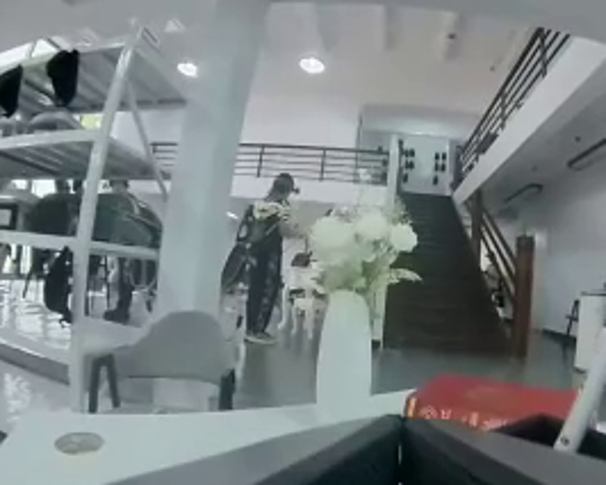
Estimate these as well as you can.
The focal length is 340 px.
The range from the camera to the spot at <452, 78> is 6547mm.
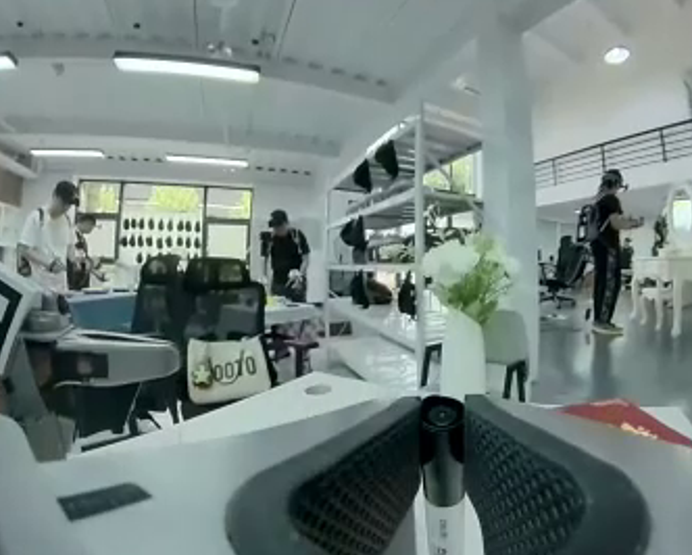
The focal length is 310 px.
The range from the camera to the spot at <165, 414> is 1511mm.
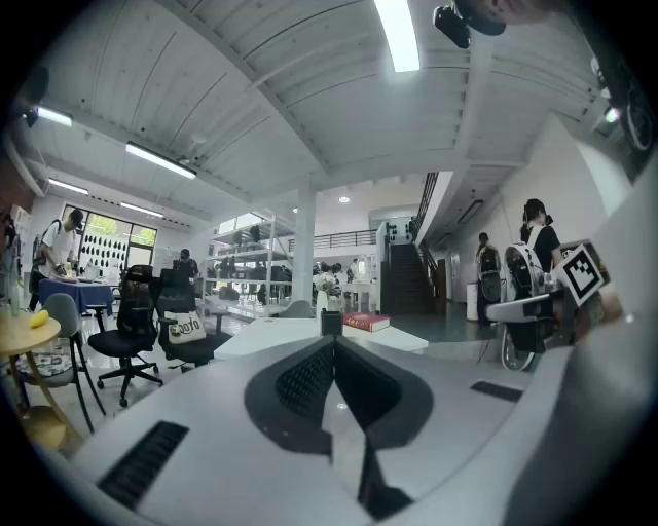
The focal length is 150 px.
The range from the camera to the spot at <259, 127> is 1514mm.
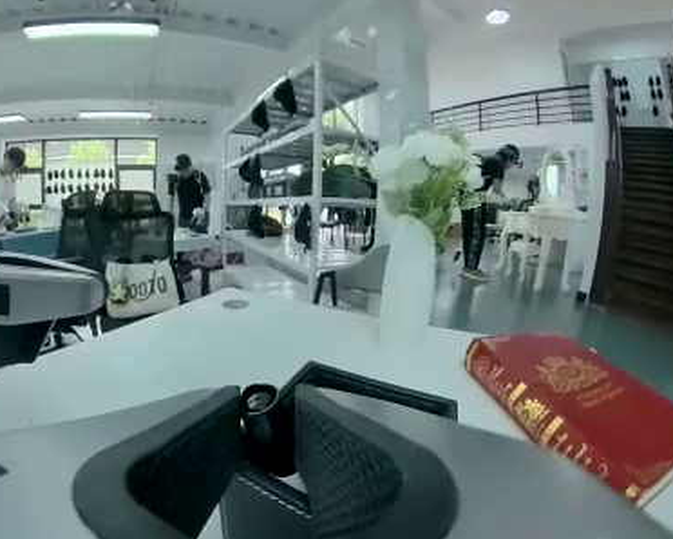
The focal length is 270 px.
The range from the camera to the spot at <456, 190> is 365mm.
